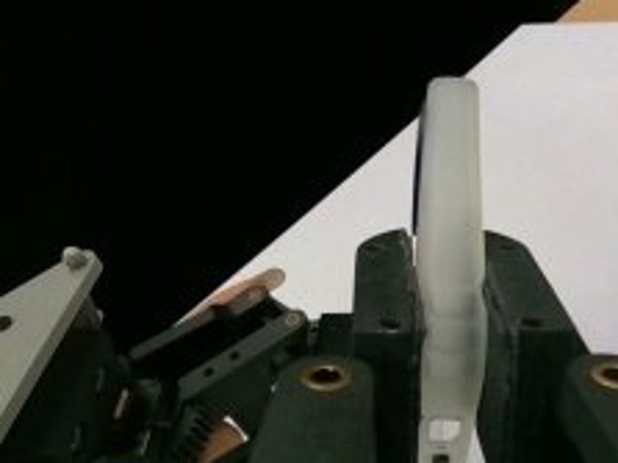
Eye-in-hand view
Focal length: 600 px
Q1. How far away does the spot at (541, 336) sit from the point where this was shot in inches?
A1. 2.9 inches.

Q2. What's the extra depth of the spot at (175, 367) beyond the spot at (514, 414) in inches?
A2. 5.7 inches.

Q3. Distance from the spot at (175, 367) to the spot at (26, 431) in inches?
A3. 2.3 inches.

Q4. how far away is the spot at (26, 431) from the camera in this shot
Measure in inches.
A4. 6.6 inches.

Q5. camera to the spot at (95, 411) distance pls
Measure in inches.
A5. 7.7 inches.

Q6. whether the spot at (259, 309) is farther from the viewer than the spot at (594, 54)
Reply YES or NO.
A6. NO.

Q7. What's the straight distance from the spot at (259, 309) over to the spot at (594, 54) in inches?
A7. 14.7 inches.

